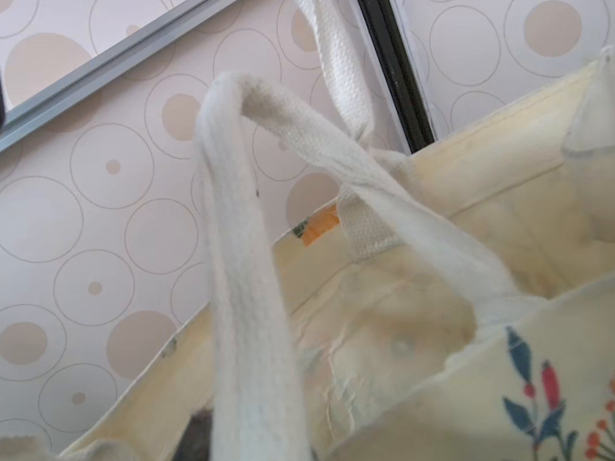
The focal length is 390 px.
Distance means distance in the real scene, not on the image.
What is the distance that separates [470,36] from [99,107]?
0.481m

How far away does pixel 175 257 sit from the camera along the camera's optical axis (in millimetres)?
540

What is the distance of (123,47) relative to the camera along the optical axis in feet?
1.395

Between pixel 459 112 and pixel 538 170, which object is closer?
pixel 538 170

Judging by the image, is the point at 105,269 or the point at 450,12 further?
the point at 450,12

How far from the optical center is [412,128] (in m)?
0.670

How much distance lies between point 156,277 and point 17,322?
184mm

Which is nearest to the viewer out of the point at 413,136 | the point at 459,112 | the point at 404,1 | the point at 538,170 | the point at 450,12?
the point at 538,170

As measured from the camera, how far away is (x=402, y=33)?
0.609m

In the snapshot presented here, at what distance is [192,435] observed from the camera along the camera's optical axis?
0.079 meters

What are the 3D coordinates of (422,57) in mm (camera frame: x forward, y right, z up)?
(614, 166, 244)

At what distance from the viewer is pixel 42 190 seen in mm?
433

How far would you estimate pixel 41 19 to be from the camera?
0.398 metres

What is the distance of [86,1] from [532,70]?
0.532m

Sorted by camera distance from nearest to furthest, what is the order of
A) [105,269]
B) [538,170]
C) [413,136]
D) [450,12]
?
[538,170] → [105,269] → [450,12] → [413,136]

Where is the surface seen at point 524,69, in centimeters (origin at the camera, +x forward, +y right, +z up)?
(51.0, 25.5, 18.2)

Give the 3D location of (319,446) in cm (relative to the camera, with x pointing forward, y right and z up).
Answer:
(20.2, 0.4, -10.5)

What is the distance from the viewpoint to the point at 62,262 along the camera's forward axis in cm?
46.2

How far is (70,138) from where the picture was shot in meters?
0.437

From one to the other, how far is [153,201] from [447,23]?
1.489 feet

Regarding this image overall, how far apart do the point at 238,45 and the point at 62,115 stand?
24.5cm

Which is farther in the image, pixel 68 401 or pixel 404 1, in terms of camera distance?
pixel 404 1

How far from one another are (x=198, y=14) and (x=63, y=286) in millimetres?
371
